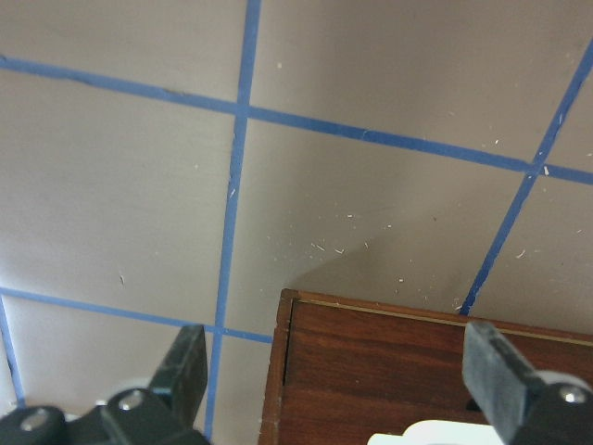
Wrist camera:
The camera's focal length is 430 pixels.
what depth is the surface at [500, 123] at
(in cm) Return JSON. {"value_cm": 33}
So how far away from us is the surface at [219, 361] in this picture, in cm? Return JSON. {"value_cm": 48}
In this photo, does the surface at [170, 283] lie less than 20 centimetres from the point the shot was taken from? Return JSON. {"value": false}
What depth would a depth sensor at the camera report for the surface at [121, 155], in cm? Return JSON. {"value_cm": 37}
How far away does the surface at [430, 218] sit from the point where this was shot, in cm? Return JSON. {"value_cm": 38}
